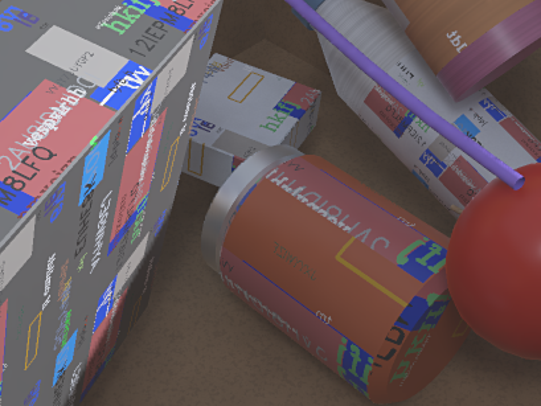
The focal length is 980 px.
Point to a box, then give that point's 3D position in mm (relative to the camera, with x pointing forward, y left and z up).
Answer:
(245,117), at (543, 14, 48)

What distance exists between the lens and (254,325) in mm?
521

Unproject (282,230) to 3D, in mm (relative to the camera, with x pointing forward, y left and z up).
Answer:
(466, -6, -13)

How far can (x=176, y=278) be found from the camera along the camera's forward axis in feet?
1.790

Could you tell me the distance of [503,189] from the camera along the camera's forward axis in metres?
0.398

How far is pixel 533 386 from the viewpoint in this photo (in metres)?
0.494

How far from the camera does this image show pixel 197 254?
55.9 centimetres

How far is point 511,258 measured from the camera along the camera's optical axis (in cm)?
38.2

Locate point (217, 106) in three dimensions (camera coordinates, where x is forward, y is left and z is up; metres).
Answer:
(0.548, 0.030, 0.054)

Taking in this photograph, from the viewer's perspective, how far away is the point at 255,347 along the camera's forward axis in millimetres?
511

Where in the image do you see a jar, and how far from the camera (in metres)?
(336, 270), 0.448 metres

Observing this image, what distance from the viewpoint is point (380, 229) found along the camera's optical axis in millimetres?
455
